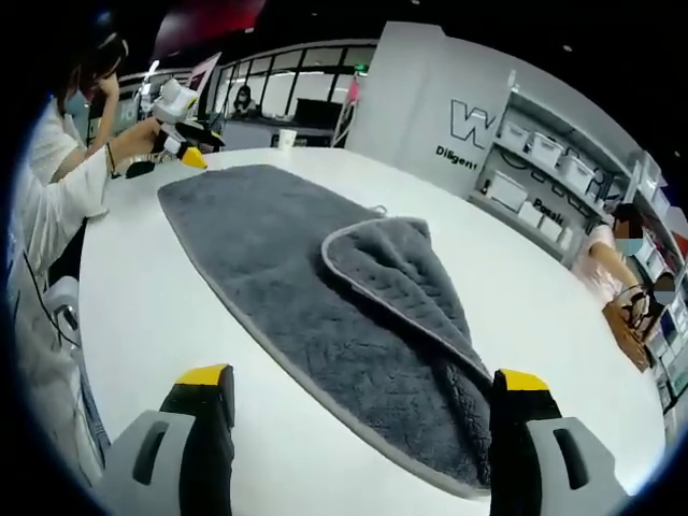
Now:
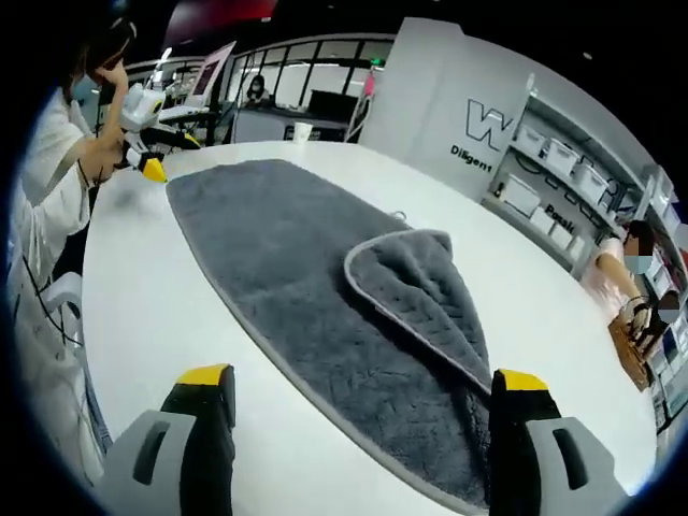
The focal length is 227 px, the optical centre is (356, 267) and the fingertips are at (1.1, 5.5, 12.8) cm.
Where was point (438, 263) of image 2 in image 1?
[414, 248]
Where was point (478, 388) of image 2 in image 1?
[459, 359]
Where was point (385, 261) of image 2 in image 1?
[362, 247]
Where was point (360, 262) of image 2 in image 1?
[337, 247]
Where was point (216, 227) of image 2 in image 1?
[205, 224]
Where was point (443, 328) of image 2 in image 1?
[419, 303]
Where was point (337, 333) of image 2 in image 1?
[314, 311]
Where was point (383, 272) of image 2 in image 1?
[360, 256]
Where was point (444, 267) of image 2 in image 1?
[421, 250]
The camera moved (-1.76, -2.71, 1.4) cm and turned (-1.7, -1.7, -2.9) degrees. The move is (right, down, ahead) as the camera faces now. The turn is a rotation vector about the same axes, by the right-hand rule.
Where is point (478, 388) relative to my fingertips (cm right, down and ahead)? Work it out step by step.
Same point in image 1: (459, 359)
Lens distortion: too large to triangulate
Depth ≈ 15.9 cm
Right of the camera ≈ 10.8 cm
Down from the camera ≈ 10.7 cm
From the fingertips = (right, down, depth) - fingertips = (10.8, 10.7, 15.9) - (1.1, 5.5, 12.8) = (9.7, 5.2, 3.1) cm
Would closing now pinch that exact spot? no
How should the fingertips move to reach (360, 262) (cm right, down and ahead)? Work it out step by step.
Same point in image 1: (337, 247)
Lens distortion: small
With the camera's turn undone = (337, 247) rotated by (1.7, 1.7, 2.9) degrees = (345, 239)
Parallax in y = 239 - 262 = -23 px
Pixels from centre = 239 - 267 = -28 px
Depth = (focal length * move down - pixels from centre * move ahead) / parallax = (227 * (-2.71) - (-28) * 1.4) / (-23) = (-615.17 - (-39.2)) / (-23) = -575.97 / (-23) = 25.0 cm
Right of the camera = (x - centre x) * depth / focal length = (360 - 356) * 25.0 / 227 = 0.4 cm
Down from the camera = (y - centre y) * depth / focal length = (262 - 267) * 25.0 / 227 = -0.6 cm
From the fingertips = (right, down, depth) - fingertips = (0.4, -0.6, 25.0) - (1.1, 5.5, 12.8) = (-0.7, -6.1, 12.2) cm
Would closing now pinch that exact spot? no
